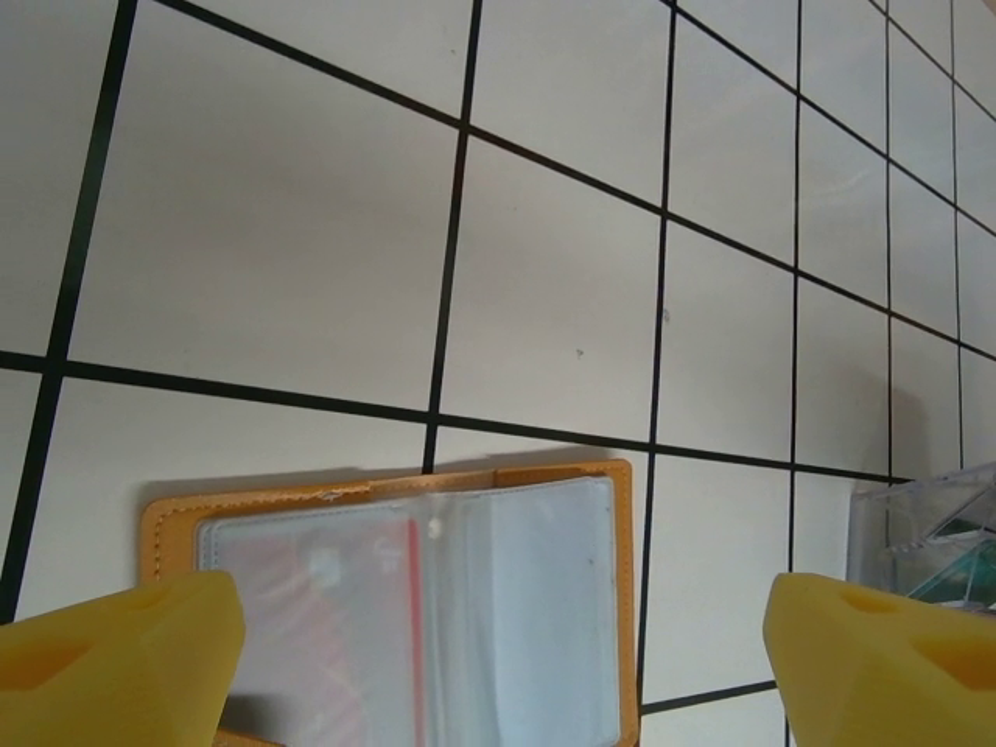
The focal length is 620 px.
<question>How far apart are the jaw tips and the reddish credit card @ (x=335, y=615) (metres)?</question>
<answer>0.089 metres</answer>
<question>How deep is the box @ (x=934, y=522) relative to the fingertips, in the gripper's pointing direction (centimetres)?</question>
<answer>17.3 centimetres</answer>
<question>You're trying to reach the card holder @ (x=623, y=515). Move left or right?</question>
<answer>Right</answer>
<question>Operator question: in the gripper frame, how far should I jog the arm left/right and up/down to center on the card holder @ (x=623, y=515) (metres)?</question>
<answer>Right: 0.045 metres; down: 0.074 metres</answer>
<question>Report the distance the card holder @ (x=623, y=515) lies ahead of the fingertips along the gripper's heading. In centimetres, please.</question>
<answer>11.2 centimetres</answer>
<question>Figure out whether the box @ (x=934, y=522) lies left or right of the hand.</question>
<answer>Right</answer>
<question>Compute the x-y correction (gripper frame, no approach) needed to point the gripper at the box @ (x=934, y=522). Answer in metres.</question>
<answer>Right: 0.217 metres; down: 0.128 metres</answer>
